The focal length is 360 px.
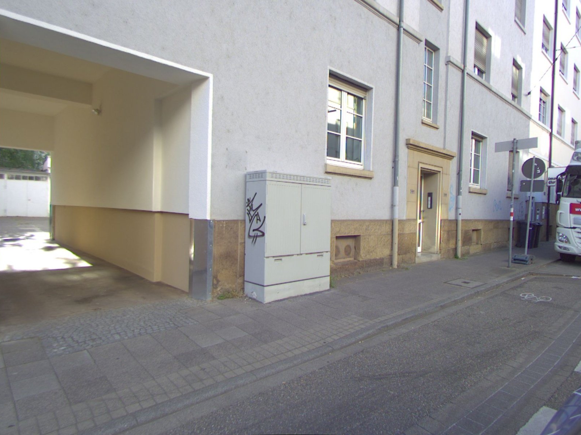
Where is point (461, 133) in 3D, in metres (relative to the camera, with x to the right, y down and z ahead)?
(5.13, -2.41, 10.70)

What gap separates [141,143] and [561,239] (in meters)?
11.9

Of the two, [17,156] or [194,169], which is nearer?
[194,169]

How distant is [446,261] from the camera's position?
9447 millimetres

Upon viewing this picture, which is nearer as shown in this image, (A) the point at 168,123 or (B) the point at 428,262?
(A) the point at 168,123

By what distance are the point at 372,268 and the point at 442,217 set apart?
3.47 metres

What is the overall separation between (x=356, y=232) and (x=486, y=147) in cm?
780

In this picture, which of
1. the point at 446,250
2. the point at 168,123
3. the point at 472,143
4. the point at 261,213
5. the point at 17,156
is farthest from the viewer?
the point at 17,156

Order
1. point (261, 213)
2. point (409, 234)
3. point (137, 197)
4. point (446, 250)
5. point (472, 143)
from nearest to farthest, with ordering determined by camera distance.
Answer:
point (261, 213)
point (137, 197)
point (409, 234)
point (446, 250)
point (472, 143)

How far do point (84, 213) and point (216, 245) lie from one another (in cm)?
660

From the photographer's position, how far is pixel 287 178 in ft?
17.6

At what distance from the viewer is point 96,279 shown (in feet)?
20.7

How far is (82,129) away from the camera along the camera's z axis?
9.70 m

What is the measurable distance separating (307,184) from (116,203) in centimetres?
445

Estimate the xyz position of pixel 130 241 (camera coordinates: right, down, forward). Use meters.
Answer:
(-3.20, 0.47, 7.28)

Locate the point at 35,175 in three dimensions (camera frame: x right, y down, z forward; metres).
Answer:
(-17.26, -2.72, 24.63)

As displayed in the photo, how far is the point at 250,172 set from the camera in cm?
542

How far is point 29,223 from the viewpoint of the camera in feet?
59.8

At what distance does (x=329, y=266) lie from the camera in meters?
6.83

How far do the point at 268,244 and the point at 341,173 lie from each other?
8.50 feet

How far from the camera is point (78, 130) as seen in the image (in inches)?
395

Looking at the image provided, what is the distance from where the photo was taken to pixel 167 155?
20.1ft

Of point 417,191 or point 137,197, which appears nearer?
point 137,197
